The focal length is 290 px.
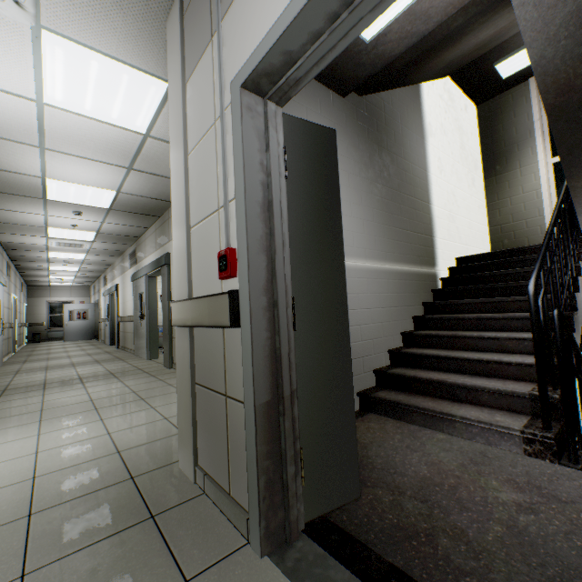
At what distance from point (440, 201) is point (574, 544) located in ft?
14.4

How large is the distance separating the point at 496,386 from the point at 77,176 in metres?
5.98

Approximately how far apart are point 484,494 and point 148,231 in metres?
7.93

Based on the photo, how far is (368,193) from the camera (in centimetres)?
338

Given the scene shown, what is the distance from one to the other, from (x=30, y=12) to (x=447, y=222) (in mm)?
5214

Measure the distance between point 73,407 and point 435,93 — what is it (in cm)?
704

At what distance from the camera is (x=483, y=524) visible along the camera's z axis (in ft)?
4.42

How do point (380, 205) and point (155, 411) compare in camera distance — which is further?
point (380, 205)

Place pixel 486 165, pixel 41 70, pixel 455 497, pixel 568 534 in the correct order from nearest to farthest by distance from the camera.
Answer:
pixel 568 534
pixel 455 497
pixel 41 70
pixel 486 165

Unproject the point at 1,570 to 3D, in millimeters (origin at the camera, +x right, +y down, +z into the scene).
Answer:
(-1234, 1192, 1240)

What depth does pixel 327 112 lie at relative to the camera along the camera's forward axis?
304cm

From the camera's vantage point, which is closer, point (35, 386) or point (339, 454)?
point (339, 454)

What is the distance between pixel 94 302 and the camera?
1706 centimetres

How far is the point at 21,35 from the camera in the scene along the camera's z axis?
2.27 metres

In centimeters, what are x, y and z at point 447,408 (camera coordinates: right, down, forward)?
(127, 95, 235)

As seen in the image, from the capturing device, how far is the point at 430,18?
2381 mm

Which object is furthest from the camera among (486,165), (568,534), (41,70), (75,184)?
(486,165)

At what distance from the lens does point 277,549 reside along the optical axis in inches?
50.0

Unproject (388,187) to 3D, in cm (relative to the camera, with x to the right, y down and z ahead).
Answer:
(123, -130, 367)

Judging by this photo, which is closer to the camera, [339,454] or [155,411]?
[339,454]

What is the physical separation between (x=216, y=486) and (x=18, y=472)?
1.61 metres

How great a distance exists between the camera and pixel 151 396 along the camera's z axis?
12.6 feet

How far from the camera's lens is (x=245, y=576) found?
3.77 ft
